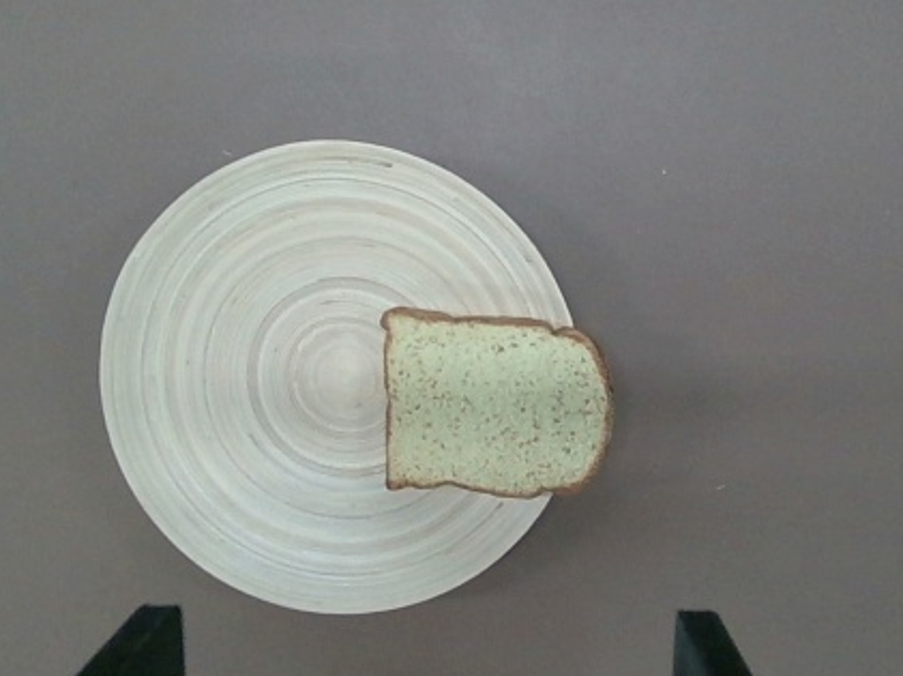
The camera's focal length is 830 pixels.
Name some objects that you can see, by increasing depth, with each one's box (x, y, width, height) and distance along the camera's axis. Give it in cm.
1. bread slice: [382, 307, 231, 191], 50.7 cm
2. round white plate: [101, 142, 470, 472], 54.4 cm

